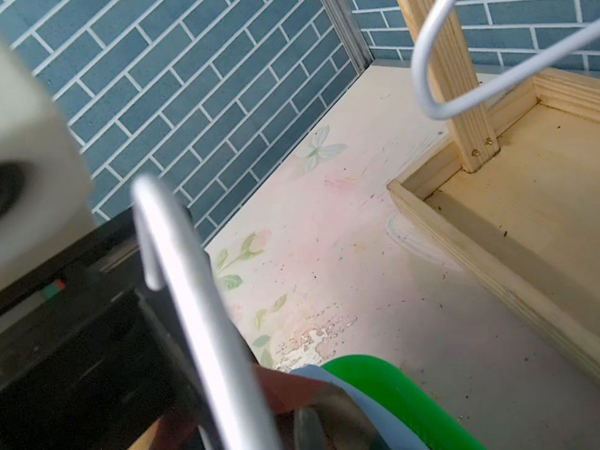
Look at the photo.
Estimate the distance between the camera and the point at (555, 438). In inches, please. Roughly is fine.
=> Its depth is about 14 inches.
What's the range from the camera to the point at (270, 290) in inches? Roughly is fine.
=> I'd say 24 inches.
depth check: the point at (468, 320) beyond the point at (468, 195)? (yes/no)
=> no
please estimate depth for the point at (52, 329)
In inches, please. Roughly is fine.
=> About 4 inches from the camera.
Determine whether the point at (227, 150) or the point at (285, 442) is closer to the camera.
=> The point at (285, 442) is in front.
